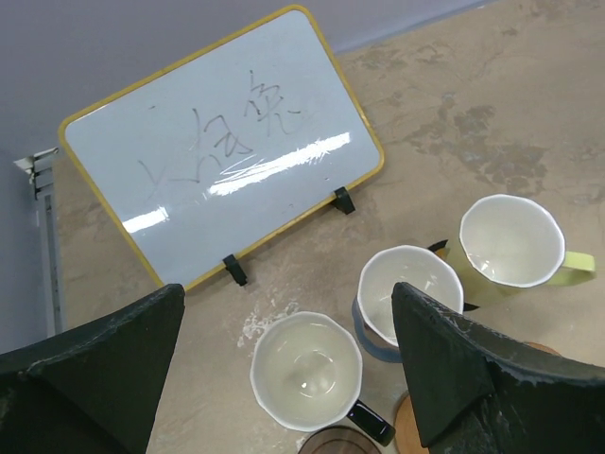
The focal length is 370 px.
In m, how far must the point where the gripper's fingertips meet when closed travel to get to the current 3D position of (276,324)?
0.15

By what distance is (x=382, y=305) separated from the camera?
0.39 metres

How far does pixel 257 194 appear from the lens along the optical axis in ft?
1.35

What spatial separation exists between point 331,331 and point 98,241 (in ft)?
1.10

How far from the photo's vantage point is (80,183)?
507mm

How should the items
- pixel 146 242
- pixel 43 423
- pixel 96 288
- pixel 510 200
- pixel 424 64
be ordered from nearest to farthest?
1. pixel 43 423
2. pixel 510 200
3. pixel 146 242
4. pixel 96 288
5. pixel 424 64

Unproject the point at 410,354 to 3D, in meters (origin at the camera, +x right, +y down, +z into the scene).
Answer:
(0.035, 0.041, 0.123)

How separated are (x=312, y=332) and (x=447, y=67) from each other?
433 mm

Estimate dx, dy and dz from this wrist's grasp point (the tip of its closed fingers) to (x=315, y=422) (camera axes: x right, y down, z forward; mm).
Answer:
(14, 115, 119)

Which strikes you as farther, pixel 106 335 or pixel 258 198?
pixel 258 198

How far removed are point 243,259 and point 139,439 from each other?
1.093 feet

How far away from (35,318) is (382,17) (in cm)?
63.8

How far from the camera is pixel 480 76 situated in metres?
0.52

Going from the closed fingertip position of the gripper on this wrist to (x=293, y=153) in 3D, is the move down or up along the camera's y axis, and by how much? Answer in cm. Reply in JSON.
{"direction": "up", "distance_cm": 11.1}

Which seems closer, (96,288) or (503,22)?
(96,288)

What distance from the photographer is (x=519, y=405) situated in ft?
0.20

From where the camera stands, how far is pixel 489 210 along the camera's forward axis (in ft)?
1.07

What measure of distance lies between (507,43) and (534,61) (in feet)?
0.16

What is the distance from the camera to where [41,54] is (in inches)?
17.17

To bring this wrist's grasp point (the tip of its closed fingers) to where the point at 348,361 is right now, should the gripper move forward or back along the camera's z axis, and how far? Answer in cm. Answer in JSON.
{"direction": "forward", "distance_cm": 16.4}

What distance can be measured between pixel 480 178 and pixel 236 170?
29.6 centimetres

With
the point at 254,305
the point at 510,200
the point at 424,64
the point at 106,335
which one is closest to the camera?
the point at 106,335

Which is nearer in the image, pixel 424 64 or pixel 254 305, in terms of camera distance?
pixel 254 305

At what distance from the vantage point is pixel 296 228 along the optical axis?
44.8cm

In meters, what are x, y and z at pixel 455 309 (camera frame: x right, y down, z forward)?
(0.117, 0.063, 0.289)

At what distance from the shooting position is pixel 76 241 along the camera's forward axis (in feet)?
1.54

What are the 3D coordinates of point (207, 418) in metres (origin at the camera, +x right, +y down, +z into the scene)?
(-0.102, 0.192, 0.372)
